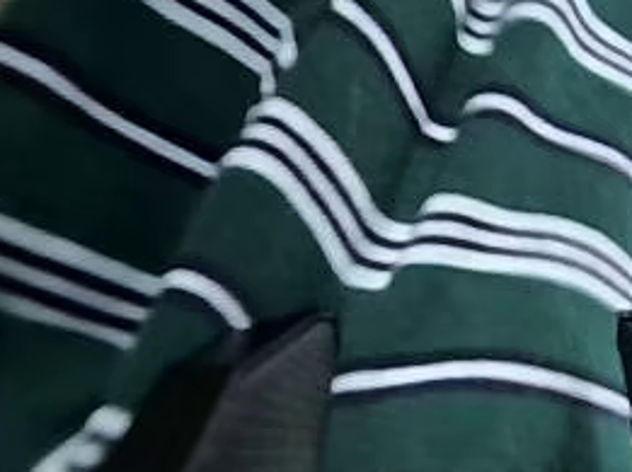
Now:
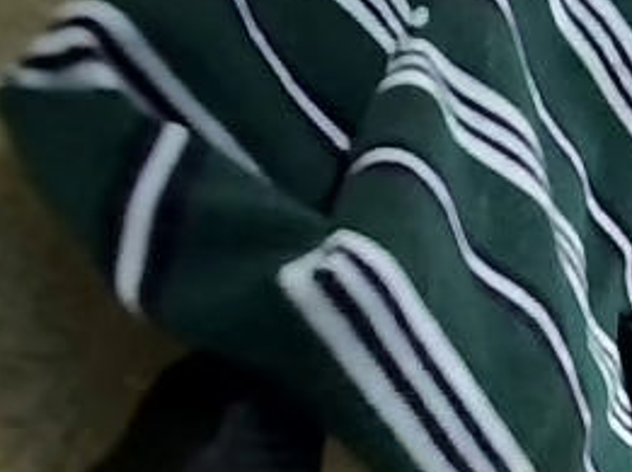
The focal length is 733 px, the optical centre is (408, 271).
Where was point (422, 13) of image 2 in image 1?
moved
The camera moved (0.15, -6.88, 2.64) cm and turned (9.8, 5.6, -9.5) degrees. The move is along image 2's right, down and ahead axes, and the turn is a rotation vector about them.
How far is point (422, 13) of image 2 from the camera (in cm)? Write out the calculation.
Same point in image 1: it moved, so can't triangulate
Depth ≈ 10.5 cm
